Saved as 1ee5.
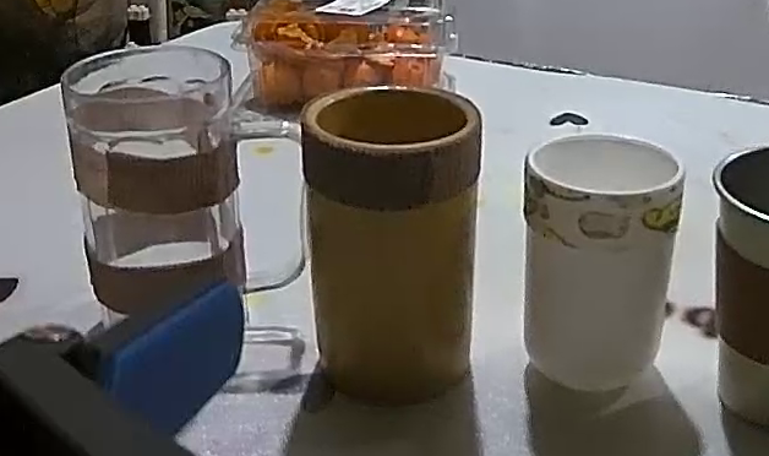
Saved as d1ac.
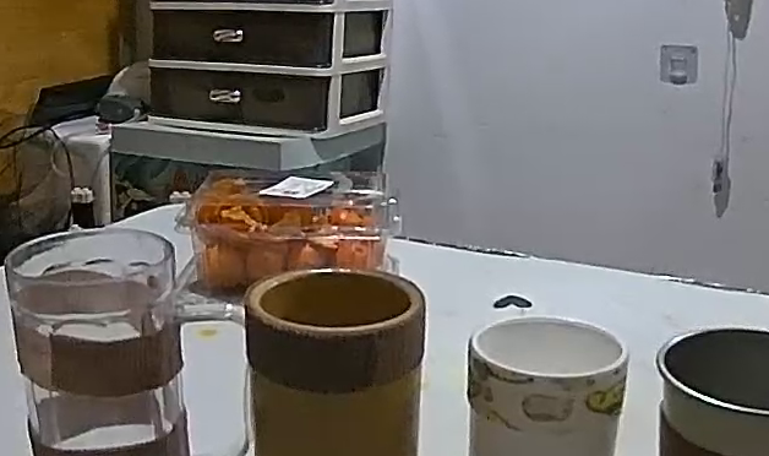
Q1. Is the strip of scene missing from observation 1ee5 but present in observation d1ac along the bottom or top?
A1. Top

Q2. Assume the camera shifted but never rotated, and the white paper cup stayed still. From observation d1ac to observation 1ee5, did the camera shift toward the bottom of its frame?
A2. Yes

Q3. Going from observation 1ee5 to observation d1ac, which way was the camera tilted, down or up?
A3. Up

